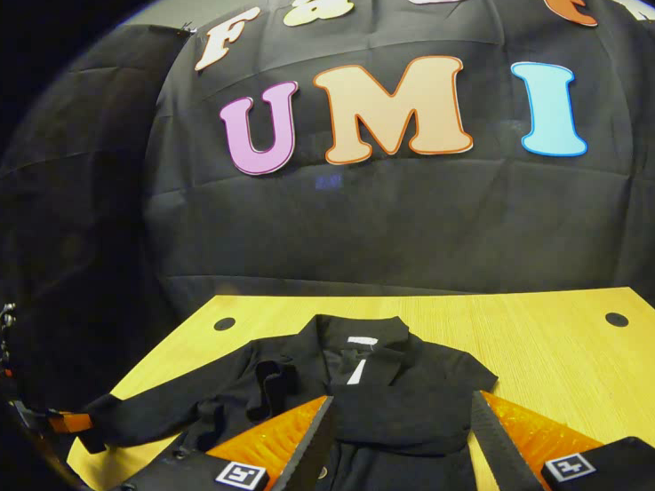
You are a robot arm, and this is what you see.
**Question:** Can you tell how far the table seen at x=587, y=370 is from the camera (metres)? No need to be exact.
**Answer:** Approximately 0.26 m

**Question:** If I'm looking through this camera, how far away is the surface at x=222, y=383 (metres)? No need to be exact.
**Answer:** Approximately 0.42 m

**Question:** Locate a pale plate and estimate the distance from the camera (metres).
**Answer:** Not in frame

